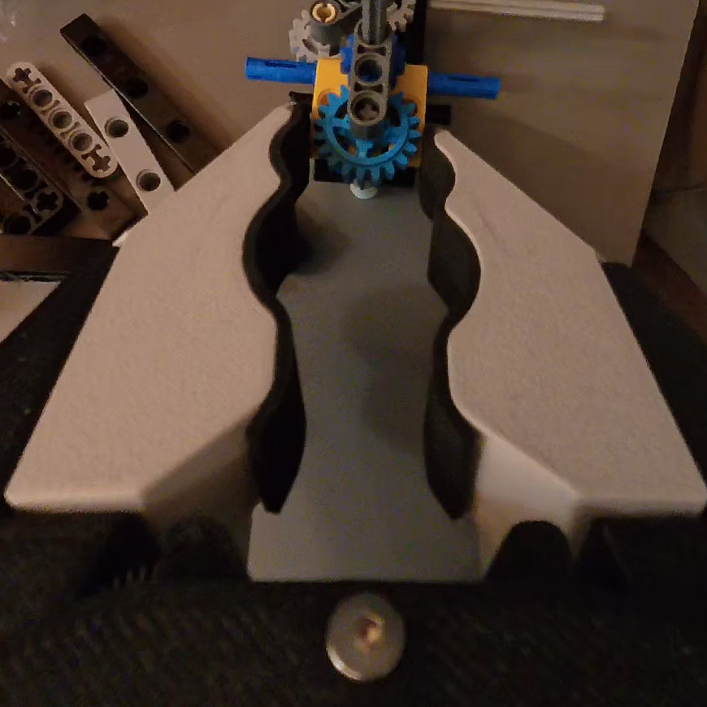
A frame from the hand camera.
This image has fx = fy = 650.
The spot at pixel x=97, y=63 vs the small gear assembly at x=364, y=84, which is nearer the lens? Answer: It's the small gear assembly at x=364, y=84.
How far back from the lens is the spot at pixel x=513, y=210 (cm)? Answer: About 10.1 cm from the camera.
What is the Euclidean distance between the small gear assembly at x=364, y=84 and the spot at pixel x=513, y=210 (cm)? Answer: Around 4.0 cm, point to point.
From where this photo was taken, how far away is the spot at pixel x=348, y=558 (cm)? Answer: Around 15.5 cm.
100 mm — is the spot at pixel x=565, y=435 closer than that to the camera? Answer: yep
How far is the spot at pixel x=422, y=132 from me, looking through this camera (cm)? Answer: About 12.7 cm.
